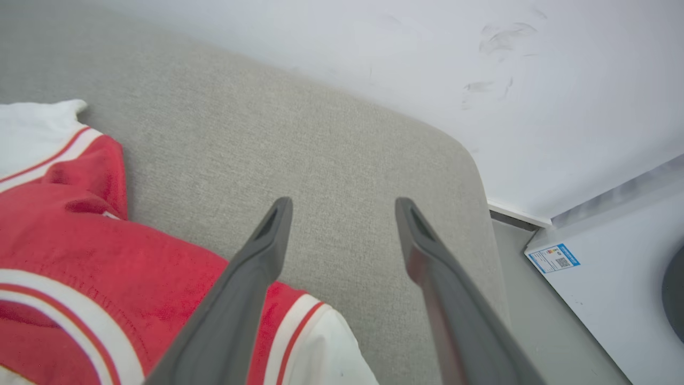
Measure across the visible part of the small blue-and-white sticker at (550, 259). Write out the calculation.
Real size ≈ 10.7 cm
Opposite edges: (534, 263), (572, 254)
Size in the image = √((572 − 534)² + (263 − 254)²) = 39 px
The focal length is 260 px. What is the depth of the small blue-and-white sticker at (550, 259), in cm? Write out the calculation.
Distance = focal length × real size ÷ size in the image = 260 × 10.7 ÷ 39 = 71.3 cm
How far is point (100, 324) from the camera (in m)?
0.13
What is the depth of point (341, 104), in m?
0.38
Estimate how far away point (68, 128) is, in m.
0.21
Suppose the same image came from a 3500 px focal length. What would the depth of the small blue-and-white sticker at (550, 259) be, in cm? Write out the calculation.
Distance = focal length × real size ÷ size in the image = 3500 × 10.7 ÷ 39 = 960.3 cm
